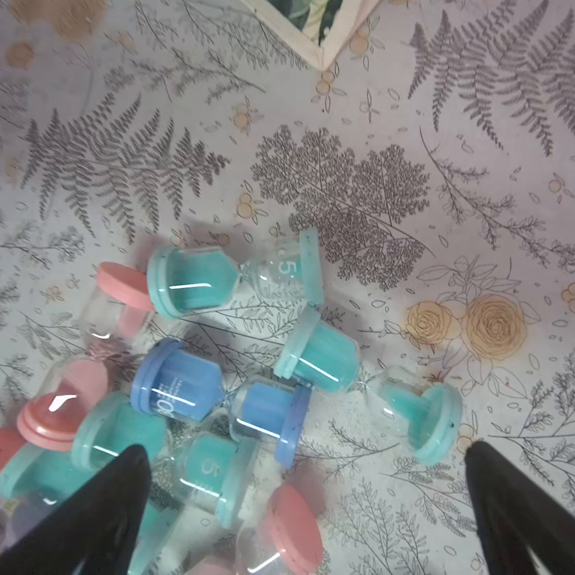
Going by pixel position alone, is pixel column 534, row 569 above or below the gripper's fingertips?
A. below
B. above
A.
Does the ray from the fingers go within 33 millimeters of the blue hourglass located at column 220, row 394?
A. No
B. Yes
A.
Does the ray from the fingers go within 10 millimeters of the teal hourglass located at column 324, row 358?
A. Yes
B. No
B.
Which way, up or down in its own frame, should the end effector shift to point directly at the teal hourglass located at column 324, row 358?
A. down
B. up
A.
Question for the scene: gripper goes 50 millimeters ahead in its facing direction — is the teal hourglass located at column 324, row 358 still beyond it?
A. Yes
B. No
A.
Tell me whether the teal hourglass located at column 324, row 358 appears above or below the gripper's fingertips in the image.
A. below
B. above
B.
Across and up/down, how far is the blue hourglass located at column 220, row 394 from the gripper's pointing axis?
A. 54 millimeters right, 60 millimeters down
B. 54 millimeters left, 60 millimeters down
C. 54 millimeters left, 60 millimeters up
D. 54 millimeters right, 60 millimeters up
B.
